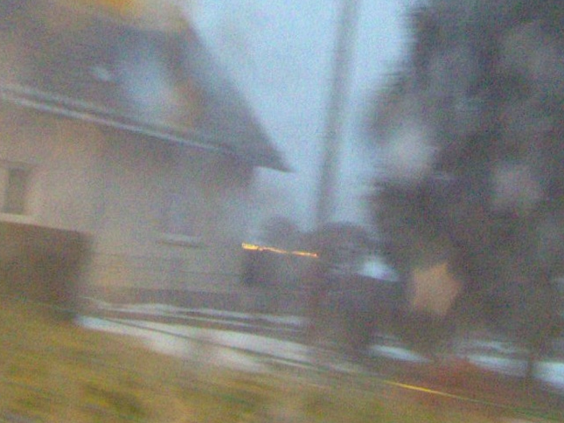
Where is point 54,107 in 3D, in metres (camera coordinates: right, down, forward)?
(-4.98, -2.19, 19.34)

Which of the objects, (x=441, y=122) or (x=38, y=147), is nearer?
(x=441, y=122)

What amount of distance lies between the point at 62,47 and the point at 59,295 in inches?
309

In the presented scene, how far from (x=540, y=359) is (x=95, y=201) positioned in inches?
425

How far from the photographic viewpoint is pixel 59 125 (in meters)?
19.7

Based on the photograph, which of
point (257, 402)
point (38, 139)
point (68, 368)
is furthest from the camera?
point (38, 139)

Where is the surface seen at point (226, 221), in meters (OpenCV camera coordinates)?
(-1.55, 0.29, 24.38)

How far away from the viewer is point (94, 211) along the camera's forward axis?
20.6 meters

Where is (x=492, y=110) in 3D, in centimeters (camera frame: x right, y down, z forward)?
(403, -183, 1649)

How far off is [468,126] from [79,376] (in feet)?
35.3

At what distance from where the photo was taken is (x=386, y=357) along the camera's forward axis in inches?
729

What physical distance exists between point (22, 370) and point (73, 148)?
49.3 ft

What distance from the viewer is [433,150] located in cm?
1502

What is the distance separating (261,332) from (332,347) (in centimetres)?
199

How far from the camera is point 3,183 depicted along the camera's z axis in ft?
62.5

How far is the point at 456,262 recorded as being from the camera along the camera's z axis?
14.2 meters

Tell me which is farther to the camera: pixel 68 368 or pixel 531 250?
pixel 531 250

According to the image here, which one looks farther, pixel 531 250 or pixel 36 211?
pixel 36 211

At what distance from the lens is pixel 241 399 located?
4688mm

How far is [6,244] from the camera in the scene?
11955mm

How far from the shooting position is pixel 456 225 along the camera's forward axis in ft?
48.5

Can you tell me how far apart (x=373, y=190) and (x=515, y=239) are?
4.91 m

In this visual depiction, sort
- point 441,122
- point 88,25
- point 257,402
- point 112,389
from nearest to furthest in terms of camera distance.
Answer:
point 257,402 < point 112,389 < point 88,25 < point 441,122
